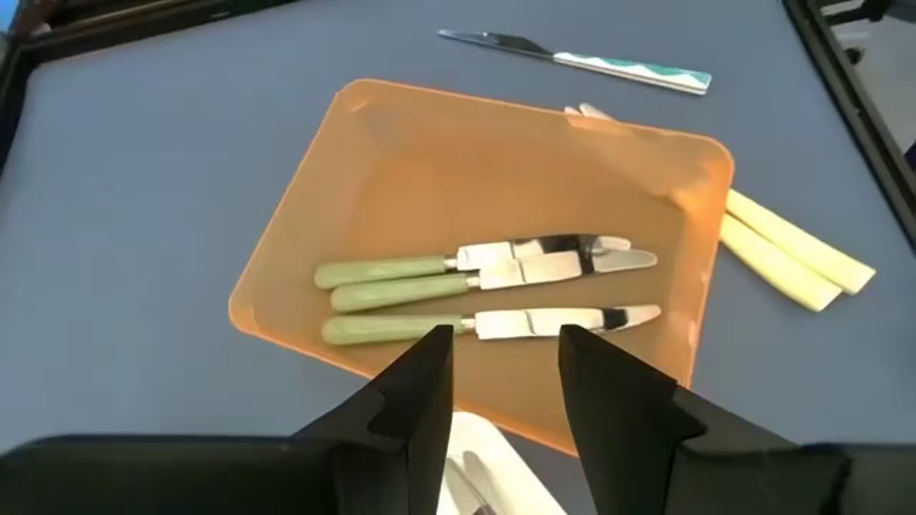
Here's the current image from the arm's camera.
I wonder which is closer to the gripper fingertips, the orange tray at (440, 170) or the blade at (520, 322). Use a full sentence.
Answer:
For the orange tray at (440, 170) versus the blade at (520, 322), the item nearer the tool tip is the blade.
Give the lateral move that would center the gripper on the green-handled knife at (554, 266). Use a full sentence.
Answer:
Centering the tool tip on the green-handled knife at (554, 266) calls for a sideways translation of 5.1 centimetres right.
how much do we shift the wrist sideways to center the fingers on the pale green handle at (367, 295)
Use a full sentence.
Answer:
Laterally, the pale green handle at (367, 295) lies away from the gripper tips by 7.7 centimetres left.
gripper pushed 13 centimetres where it points... still short of the green-handled knife at (554, 266)?
Answer:
Yes
Still short of the pale green handle at (367, 295) after the jaws advance 50 centimetres straight ahead?
Answer:
No
